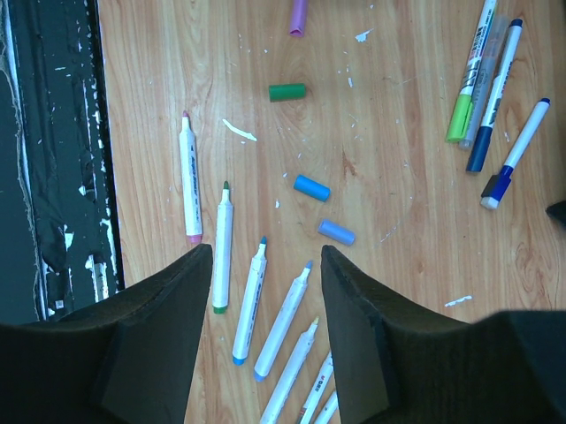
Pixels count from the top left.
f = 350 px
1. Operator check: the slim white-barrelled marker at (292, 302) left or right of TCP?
For the slim white-barrelled marker at (292, 302), it's right.
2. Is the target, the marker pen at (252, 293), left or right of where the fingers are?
Going by the photo, left.
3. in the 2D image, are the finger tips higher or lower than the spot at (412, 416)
In the 2D image, the finger tips appear higher than the spot at (412, 416).
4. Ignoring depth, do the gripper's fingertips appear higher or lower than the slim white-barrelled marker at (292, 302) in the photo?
In the photo, the gripper's fingertips appear higher than the slim white-barrelled marker at (292, 302).
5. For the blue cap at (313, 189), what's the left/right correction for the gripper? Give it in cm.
Close to 3.4 centimeters to the right.
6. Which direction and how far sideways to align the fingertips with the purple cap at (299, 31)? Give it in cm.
Estimate: 2.3 centimeters to the right.
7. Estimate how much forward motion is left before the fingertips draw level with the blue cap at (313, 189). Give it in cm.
12.1 centimeters or so.
